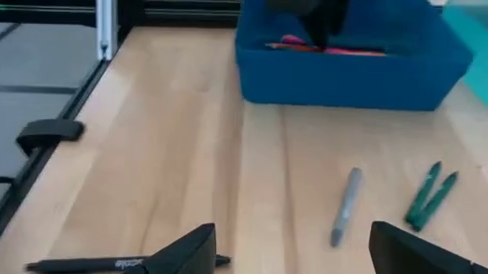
[request] To get to the black pen at column 112, row 265, must the grey pen at column 343, row 206 move right or left in the picture?
[reply] left
[request] Up or down in the image: which way must the black pen at column 112, row 265 move to reach the grey pen at column 343, row 206?
[reply] up
[request] Is it true that advancing the gripper 6.7 centimetres would make its fingertips overshoot the black pen at column 112, row 265? True or false?
[reply] false
